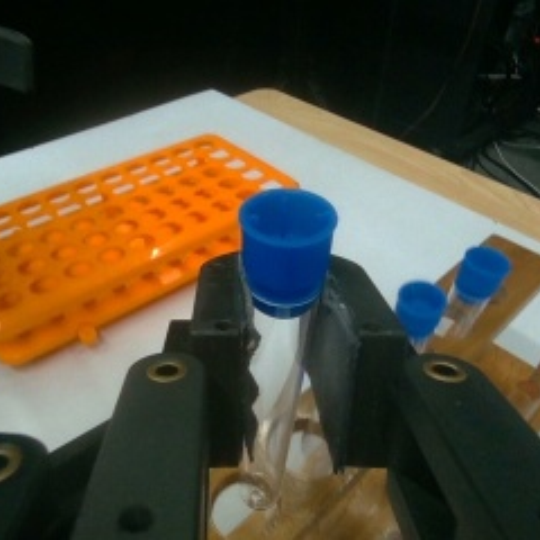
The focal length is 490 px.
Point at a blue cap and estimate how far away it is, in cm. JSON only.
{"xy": [286, 217], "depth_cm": 7.1}
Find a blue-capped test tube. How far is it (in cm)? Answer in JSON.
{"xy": [487, 264], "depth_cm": 18.1}
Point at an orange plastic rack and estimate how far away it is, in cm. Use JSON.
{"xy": [59, 259], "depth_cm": 31.3}
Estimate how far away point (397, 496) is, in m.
0.073
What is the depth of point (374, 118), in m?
1.577
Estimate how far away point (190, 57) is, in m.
1.383
